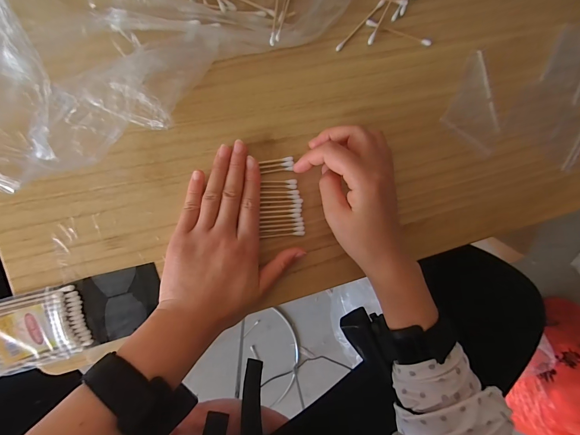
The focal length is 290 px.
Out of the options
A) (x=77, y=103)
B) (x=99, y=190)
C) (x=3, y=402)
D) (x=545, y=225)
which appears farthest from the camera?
(x=545, y=225)

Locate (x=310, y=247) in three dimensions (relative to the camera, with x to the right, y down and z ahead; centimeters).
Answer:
(2.1, 3.0, 28.7)

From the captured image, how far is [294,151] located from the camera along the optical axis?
284mm

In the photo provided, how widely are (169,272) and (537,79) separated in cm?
43.1

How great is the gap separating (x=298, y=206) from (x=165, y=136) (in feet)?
0.462

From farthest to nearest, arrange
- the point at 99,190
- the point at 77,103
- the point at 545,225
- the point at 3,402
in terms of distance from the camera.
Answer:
the point at 545,225 > the point at 3,402 > the point at 99,190 > the point at 77,103

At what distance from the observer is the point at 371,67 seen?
29.1 centimetres

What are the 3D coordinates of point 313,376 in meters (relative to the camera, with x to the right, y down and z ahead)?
(0.065, 0.438, 0.790)

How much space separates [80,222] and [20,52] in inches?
5.46

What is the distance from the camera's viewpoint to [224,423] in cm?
32.7

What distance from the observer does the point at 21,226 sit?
0.819 ft

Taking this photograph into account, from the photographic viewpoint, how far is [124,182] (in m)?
0.261

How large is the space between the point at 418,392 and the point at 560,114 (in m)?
0.344

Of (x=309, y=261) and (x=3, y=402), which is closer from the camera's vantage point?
(x=309, y=261)

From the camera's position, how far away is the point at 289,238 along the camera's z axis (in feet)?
0.935

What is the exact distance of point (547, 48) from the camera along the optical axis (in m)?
0.311

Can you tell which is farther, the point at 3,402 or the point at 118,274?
the point at 3,402

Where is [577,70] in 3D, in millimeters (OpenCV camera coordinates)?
(323, -165, 321)

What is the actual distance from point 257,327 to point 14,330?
613mm

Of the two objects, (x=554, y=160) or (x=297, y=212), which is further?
(x=554, y=160)

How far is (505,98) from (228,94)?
0.295 meters

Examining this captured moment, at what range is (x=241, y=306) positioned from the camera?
0.821 feet

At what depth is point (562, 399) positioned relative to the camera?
2.275ft
